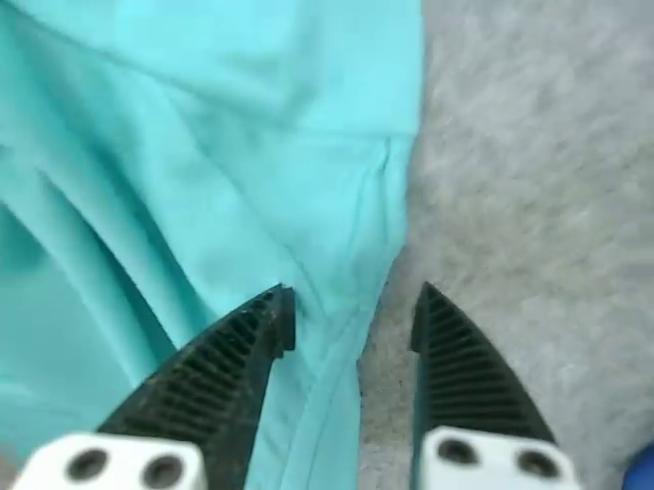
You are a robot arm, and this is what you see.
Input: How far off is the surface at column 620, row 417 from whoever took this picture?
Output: about 18 cm
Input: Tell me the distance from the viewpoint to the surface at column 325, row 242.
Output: about 14 cm
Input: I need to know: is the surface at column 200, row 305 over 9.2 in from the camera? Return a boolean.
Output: false
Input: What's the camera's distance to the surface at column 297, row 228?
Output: about 14 cm
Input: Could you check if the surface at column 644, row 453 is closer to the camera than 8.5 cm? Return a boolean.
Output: false
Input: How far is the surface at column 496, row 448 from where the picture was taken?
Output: about 8 cm
